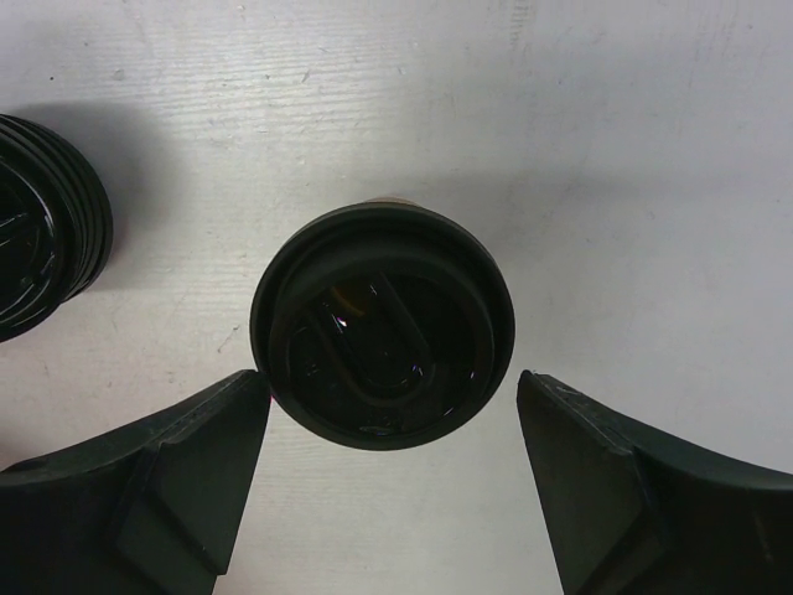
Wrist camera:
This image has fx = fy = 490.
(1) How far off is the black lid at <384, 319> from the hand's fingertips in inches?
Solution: 0.5 in
